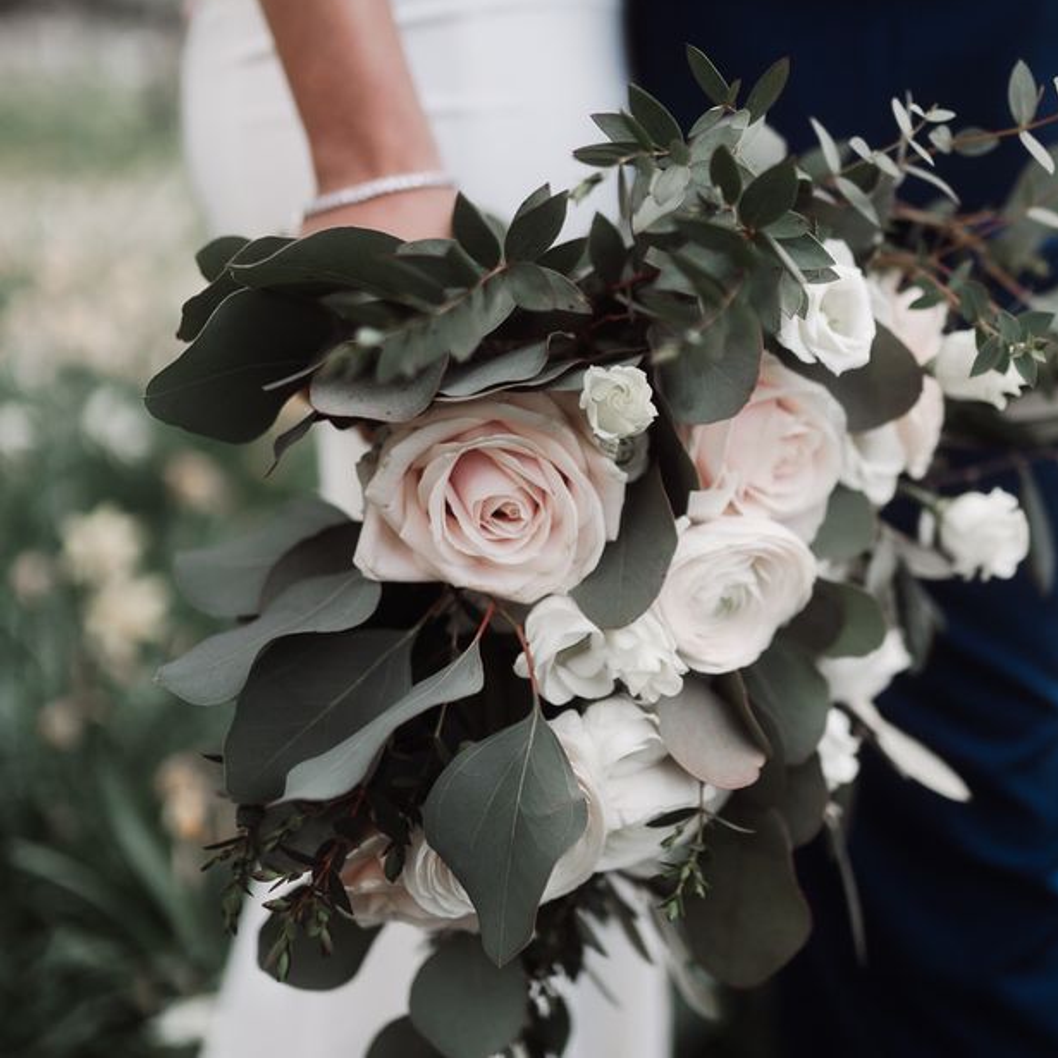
The maximum extent of the pearl bracelet is roughly 2.2 inches.
To grasp the blush pink rose at 492,498, the gripper must open about 3.4 inches.
The width across the green leaf at 504,824 works out to 2.0 inches.
The longest visible dimension of the green leaf at 504,824 is 3.3 inches.
